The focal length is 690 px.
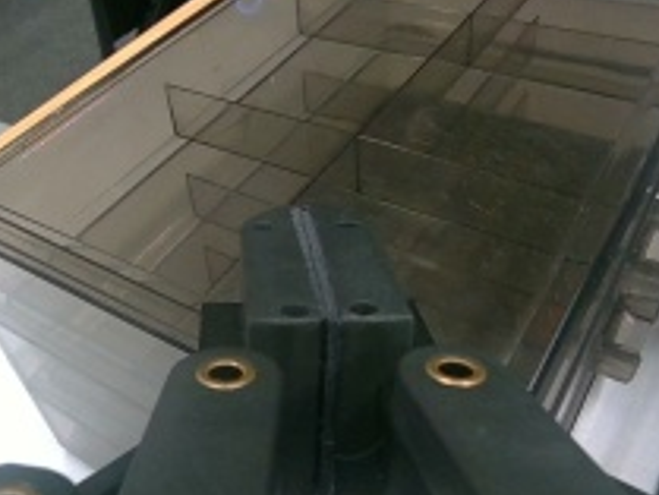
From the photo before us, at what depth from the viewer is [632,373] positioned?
20.8cm

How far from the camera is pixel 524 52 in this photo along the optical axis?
24.1 cm

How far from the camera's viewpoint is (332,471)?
8.9cm

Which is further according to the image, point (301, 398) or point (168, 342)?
point (168, 342)

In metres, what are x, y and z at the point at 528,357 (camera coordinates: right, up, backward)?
(0.026, -0.015, -0.093)

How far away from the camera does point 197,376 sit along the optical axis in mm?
73

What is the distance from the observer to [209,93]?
0.213 metres

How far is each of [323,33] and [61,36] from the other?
1999 millimetres

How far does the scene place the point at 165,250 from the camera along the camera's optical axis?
0.685ft

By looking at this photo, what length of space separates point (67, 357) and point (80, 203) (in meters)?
0.047

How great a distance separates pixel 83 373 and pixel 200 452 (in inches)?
3.90

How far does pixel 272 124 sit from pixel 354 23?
0.090m

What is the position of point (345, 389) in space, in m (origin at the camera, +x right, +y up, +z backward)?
(0.002, -0.018, -0.085)

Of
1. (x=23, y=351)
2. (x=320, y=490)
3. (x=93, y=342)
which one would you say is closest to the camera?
(x=320, y=490)

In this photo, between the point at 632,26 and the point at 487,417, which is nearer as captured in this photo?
the point at 487,417

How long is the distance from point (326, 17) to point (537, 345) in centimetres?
18.2

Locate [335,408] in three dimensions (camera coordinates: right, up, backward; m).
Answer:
(0.001, -0.020, -0.086)

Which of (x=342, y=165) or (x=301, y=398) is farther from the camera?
(x=342, y=165)

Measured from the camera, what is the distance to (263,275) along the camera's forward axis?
93 millimetres

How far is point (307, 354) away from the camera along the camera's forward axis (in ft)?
0.274

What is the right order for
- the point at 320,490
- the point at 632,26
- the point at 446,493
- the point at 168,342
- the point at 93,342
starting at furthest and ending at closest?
1. the point at 632,26
2. the point at 93,342
3. the point at 168,342
4. the point at 320,490
5. the point at 446,493

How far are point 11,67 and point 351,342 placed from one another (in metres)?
2.068

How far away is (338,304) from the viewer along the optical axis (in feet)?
0.283
